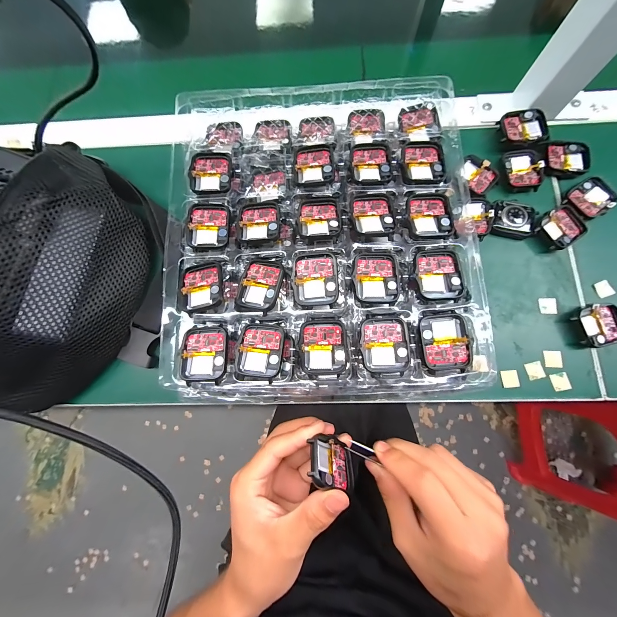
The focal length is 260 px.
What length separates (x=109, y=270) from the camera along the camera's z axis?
247mm

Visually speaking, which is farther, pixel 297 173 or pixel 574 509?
pixel 574 509

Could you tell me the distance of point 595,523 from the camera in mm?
878

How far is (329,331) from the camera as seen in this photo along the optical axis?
0.21m

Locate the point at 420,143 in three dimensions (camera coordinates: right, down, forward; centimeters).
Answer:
(10.5, -15.5, 24.4)

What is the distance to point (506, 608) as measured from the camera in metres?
0.18

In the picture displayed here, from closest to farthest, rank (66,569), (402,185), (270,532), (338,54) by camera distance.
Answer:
(270,532), (402,185), (338,54), (66,569)

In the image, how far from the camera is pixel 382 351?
21.0 centimetres

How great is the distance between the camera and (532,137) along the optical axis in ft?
0.89

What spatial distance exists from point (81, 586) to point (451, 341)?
1327 mm

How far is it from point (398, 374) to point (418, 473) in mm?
67

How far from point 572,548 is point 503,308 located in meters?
1.20

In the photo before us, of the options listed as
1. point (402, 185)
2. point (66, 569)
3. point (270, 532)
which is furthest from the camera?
point (66, 569)

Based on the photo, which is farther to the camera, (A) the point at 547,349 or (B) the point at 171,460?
(B) the point at 171,460

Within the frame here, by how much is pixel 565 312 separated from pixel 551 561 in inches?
45.28

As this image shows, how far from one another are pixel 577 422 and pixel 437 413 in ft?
1.69

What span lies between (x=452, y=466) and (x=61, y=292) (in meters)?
0.34

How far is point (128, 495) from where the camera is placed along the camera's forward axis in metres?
0.89

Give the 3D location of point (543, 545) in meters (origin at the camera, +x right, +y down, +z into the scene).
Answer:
(0.774, 0.781, 0.854)

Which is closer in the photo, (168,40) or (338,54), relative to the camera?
(338,54)

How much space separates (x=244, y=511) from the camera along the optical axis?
7.88 inches

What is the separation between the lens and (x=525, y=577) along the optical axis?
0.84 meters

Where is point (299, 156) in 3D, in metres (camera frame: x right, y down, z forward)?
(-0.009, -0.144, 0.247)
